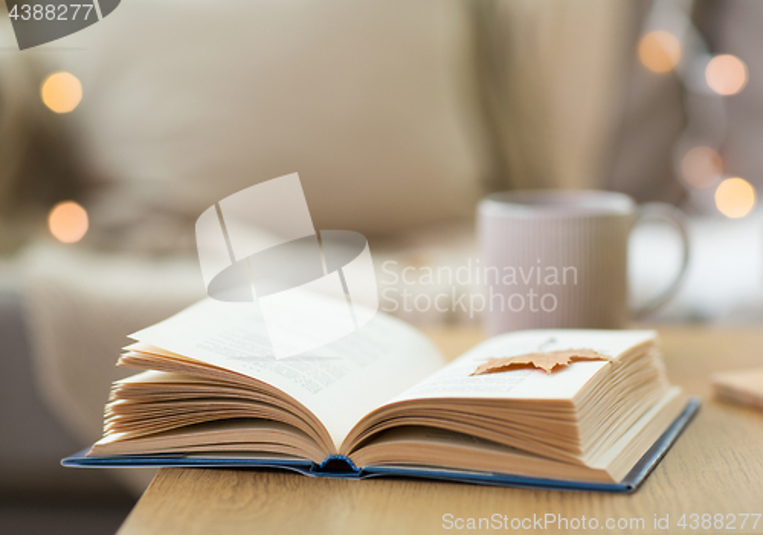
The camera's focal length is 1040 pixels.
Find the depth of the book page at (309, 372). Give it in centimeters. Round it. 49
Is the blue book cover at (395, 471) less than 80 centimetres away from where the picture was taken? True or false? True
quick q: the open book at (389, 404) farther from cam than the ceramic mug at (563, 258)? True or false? False
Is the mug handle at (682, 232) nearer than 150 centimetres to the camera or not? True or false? True
